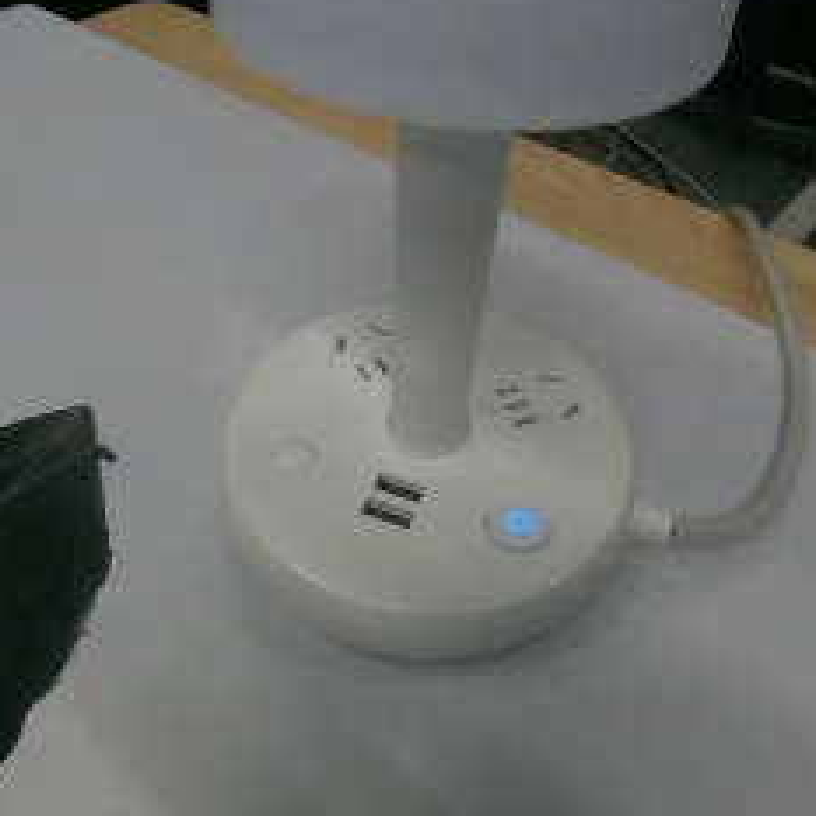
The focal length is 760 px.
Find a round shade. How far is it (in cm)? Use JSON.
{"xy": [464, 54], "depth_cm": 10.3}
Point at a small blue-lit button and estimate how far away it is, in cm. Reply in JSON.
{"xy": [516, 523], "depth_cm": 19.4}
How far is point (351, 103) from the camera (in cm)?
11.2
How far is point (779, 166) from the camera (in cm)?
188.4
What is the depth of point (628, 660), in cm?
20.3
